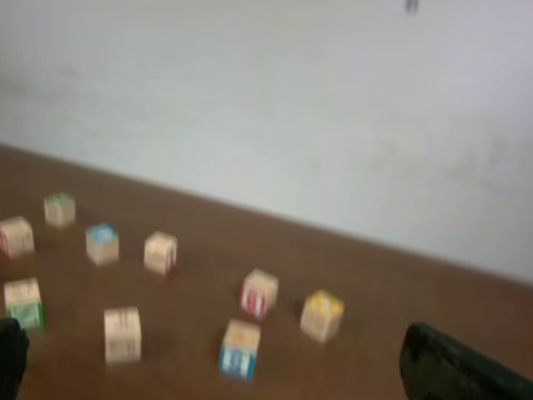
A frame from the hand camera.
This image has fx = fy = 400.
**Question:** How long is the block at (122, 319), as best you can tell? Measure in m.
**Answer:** 0.045

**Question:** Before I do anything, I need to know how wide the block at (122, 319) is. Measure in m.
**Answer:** 0.030

